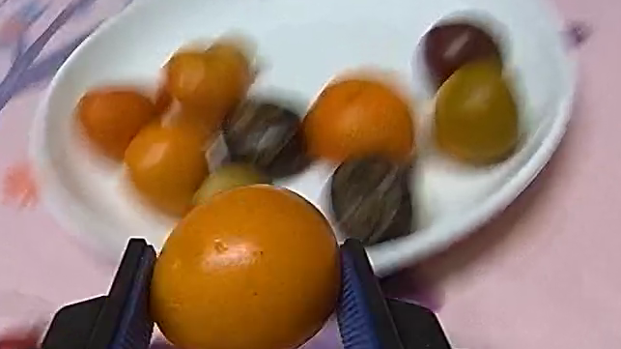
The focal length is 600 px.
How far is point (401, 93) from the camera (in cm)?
23.0
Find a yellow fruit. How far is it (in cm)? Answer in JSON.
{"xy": [245, 277], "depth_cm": 10.4}
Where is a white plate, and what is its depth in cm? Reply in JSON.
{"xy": [321, 12], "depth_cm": 35.4}
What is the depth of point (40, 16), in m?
0.456
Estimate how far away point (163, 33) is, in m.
0.359
